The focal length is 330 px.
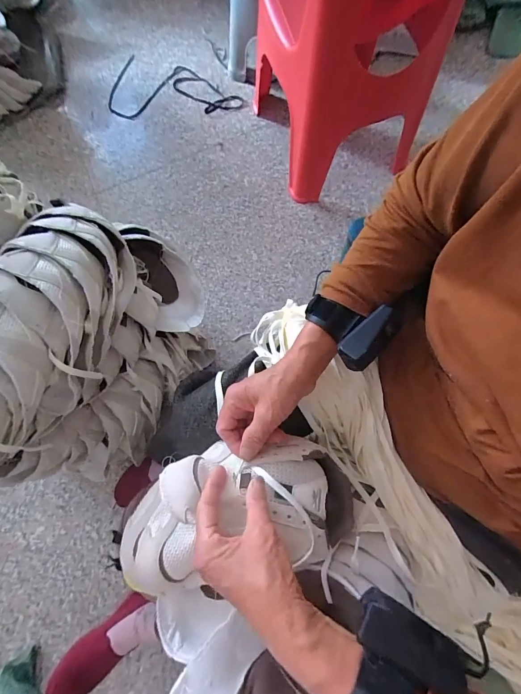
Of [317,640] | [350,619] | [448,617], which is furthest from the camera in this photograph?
[448,617]

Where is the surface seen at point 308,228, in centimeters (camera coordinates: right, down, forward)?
(13.6, -33.4, 94.4)

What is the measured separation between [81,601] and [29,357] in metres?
0.685

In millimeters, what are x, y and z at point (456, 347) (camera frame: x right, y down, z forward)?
(180, 1, 306)

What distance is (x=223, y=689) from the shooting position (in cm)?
30.1

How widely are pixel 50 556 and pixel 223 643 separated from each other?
0.680 m

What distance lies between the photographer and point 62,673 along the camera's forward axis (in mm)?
598

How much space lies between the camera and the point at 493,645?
0.508m

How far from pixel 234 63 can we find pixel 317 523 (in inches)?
51.03

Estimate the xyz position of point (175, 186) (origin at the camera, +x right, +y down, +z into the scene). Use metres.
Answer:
(-0.253, -0.476, 0.991)

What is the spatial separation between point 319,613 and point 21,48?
1.650 metres

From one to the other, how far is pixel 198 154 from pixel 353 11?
0.534 metres

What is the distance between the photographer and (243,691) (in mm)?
304

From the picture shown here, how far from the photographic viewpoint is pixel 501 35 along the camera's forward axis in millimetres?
1017

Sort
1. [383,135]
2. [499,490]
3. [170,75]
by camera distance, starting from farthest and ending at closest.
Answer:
1. [170,75]
2. [383,135]
3. [499,490]

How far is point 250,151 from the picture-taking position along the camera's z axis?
1.003 metres

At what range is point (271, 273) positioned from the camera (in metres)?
0.918

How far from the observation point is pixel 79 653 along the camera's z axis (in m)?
0.622

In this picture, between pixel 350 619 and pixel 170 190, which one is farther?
pixel 170 190

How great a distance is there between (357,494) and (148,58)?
1405 mm

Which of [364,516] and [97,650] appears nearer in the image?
[364,516]

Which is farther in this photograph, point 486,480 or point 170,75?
point 170,75

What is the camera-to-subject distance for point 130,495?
788mm
